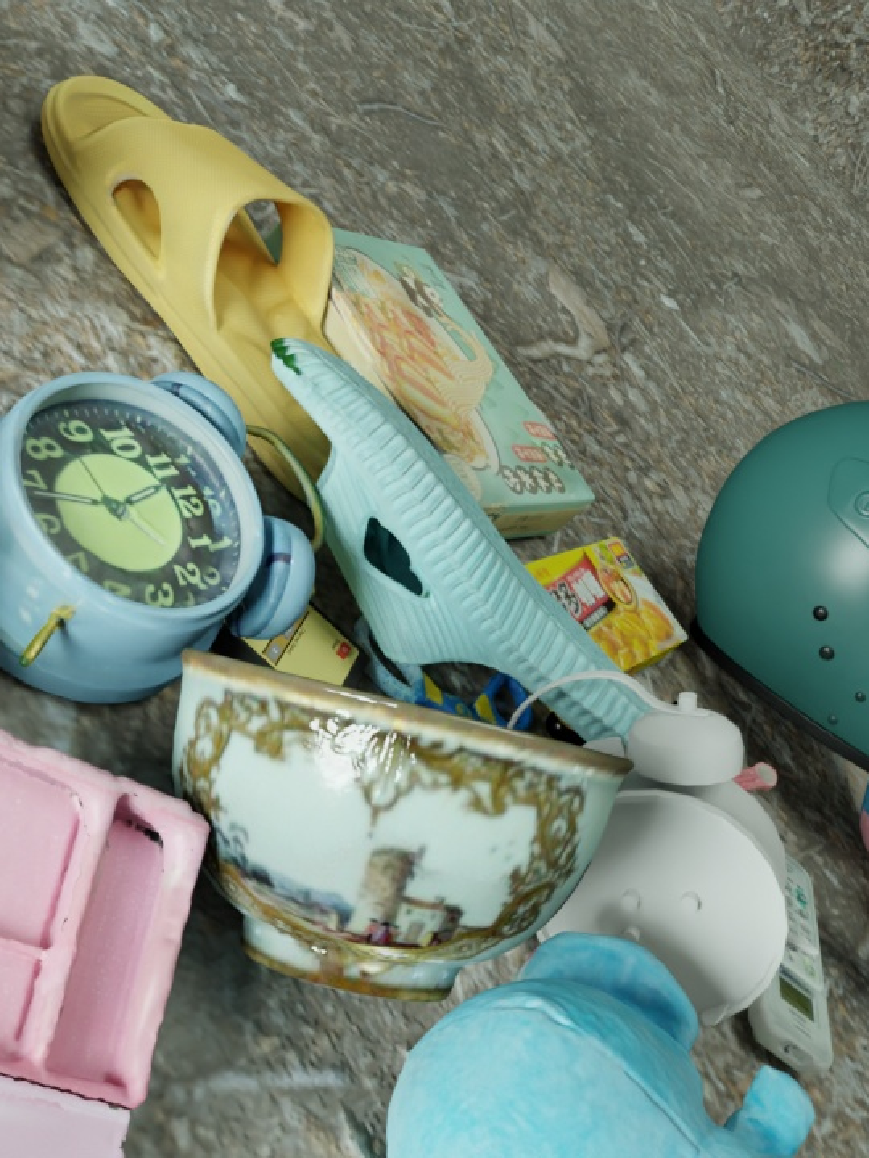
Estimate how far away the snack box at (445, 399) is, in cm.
82.2
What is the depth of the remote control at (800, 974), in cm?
74.6
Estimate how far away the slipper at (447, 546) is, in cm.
67.0
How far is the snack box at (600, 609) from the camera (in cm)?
81.3
